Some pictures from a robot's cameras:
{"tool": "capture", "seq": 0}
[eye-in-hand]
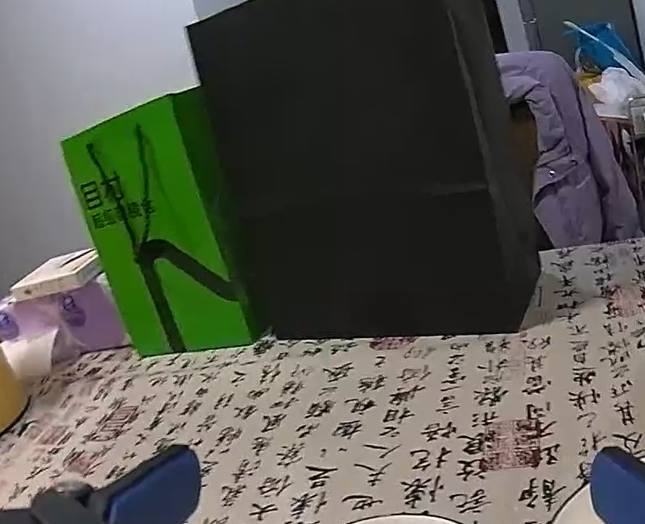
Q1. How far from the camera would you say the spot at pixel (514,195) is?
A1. 492 mm

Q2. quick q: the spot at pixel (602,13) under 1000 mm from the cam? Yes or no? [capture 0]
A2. no

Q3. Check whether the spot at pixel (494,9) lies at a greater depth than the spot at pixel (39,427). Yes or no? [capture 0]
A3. yes

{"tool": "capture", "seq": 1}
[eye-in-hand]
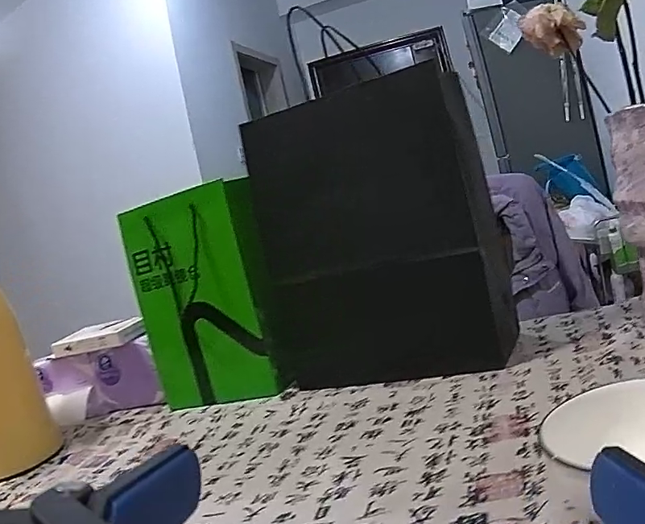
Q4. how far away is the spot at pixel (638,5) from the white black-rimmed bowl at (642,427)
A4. 1728 mm

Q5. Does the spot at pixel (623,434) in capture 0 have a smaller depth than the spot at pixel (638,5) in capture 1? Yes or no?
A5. yes

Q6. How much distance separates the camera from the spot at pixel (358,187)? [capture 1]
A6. 646 mm

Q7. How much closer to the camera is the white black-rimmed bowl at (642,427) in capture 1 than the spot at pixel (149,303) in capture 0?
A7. 342 mm

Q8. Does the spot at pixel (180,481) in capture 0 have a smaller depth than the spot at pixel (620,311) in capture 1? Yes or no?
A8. yes

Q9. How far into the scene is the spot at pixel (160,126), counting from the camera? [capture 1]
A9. 3125 mm

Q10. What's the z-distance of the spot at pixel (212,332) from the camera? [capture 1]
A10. 753 mm

